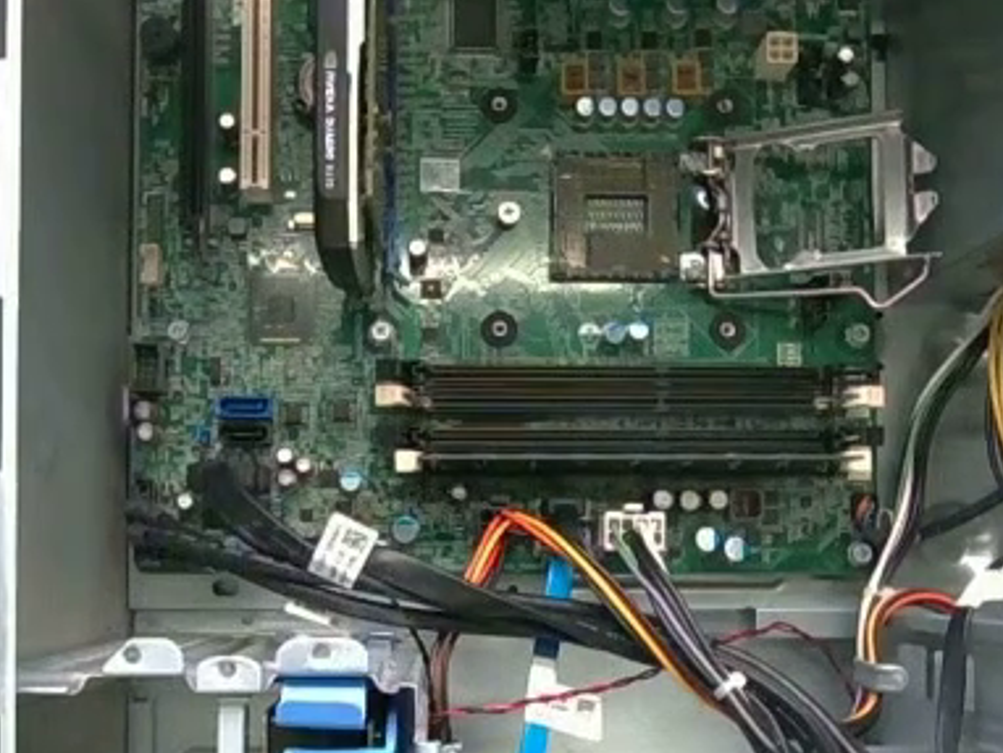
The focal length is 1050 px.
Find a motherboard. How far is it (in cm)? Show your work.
Location: (437, 119)
Opposite edges: (137, 236), (867, 236)
Apparent span = 867 - 137 = 730 px
Actual span ≈ 24.0 cm
Distance = focal length × actual span / apparent span = 1050 × 24.0 / 730 = 34.5 cm
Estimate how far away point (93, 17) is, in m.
0.296
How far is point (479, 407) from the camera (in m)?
0.331
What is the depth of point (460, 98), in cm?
34.5
